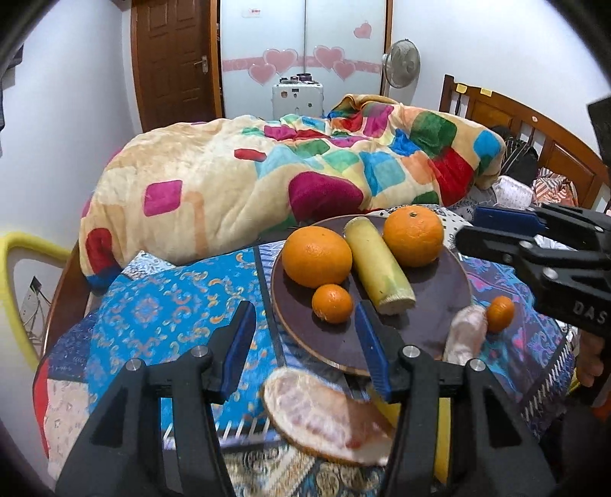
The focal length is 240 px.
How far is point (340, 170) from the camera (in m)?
0.509
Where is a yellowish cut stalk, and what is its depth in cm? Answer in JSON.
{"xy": [385, 282], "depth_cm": 17.8}
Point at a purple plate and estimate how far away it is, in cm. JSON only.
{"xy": [440, 285], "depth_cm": 20.9}
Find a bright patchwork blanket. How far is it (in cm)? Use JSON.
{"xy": [185, 192], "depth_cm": 41.6}
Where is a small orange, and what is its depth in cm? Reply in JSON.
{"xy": [332, 302], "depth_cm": 17.4}
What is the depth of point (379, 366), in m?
0.075
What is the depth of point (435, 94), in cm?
128.9
